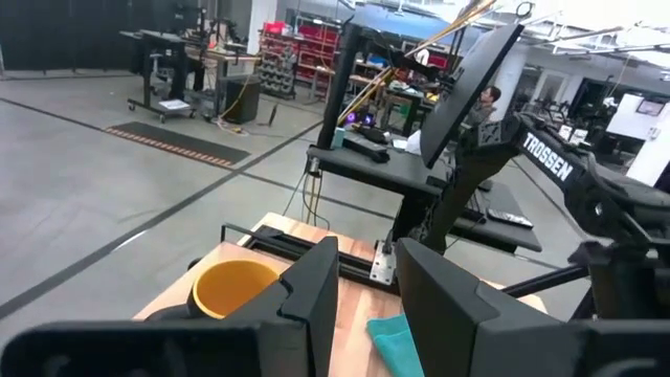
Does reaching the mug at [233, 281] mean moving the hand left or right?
left
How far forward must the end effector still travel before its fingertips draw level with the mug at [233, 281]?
213 millimeters
